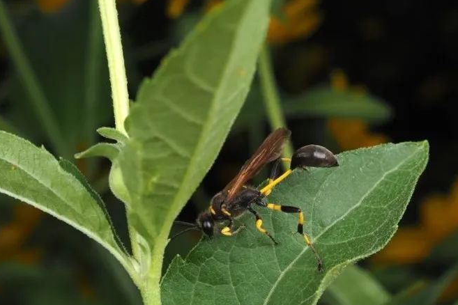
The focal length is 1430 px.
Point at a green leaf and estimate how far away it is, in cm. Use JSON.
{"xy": [316, 106], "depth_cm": 35.6}
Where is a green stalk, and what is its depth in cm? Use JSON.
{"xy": [272, 95], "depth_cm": 29.9}
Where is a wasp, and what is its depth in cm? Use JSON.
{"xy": [257, 197], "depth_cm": 20.1}
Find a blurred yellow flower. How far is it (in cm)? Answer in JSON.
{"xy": [446, 215], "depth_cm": 38.9}
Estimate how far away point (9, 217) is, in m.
0.41
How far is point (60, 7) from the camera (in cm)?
40.5
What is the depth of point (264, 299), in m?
0.19
